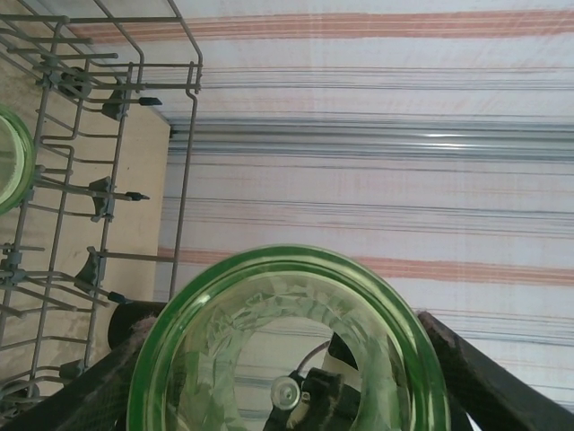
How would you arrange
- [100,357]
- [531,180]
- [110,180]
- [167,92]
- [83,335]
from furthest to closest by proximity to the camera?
1. [531,180]
2. [167,92]
3. [100,357]
4. [83,335]
5. [110,180]

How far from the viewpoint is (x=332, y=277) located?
84 millimetres

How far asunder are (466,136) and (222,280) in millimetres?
693

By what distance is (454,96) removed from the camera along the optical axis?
546 millimetres

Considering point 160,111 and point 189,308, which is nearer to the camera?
point 189,308

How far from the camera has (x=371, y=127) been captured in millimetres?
672

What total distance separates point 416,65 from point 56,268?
0.524 m

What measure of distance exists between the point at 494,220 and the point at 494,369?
0.690m

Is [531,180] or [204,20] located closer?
[204,20]

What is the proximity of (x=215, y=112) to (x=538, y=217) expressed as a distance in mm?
640

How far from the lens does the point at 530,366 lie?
622 mm

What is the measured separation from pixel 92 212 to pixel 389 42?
0.441 metres

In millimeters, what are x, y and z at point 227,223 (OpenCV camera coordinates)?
(-114, 20, 711)

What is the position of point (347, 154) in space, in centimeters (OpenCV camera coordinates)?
(12.9, -11.7, 70.1)

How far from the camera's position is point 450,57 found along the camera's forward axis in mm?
450

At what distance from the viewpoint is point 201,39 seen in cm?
44.5

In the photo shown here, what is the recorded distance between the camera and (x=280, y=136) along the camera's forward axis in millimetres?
703

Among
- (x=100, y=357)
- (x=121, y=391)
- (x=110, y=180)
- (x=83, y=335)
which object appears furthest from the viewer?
(x=100, y=357)

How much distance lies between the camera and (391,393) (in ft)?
0.264

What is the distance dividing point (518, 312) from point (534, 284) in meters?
0.060

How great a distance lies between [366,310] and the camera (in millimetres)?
84

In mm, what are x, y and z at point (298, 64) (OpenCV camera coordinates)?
(21, -210, 491)
